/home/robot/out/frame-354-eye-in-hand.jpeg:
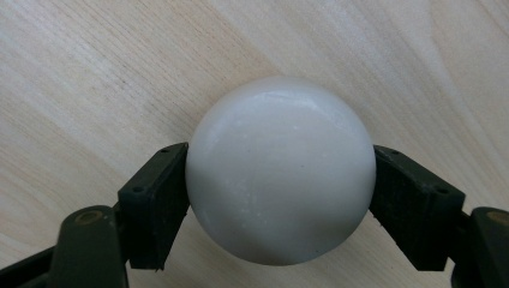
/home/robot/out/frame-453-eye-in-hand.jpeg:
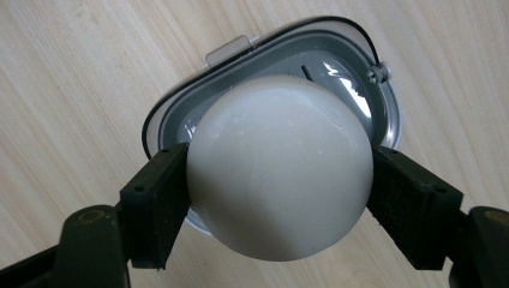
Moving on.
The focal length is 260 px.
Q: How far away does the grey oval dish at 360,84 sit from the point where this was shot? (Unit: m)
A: about 0.160 metres
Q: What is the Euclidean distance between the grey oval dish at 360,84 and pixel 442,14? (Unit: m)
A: about 0.073 metres
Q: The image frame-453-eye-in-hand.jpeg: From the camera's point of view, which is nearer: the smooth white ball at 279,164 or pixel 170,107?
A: the smooth white ball at 279,164
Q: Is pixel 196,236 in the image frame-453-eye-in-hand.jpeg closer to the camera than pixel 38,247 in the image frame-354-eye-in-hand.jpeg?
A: no
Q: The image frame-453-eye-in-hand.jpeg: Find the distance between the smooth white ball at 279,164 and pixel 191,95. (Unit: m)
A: about 0.100 metres
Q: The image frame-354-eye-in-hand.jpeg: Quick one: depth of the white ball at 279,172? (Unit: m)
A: about 0.073 metres
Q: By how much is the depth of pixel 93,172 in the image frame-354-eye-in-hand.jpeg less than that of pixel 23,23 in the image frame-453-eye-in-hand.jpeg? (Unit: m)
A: 0.051 metres
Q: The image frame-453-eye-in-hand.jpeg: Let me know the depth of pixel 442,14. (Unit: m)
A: about 0.167 metres
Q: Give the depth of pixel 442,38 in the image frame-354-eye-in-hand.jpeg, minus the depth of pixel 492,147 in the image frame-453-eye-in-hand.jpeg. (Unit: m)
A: -0.075 metres
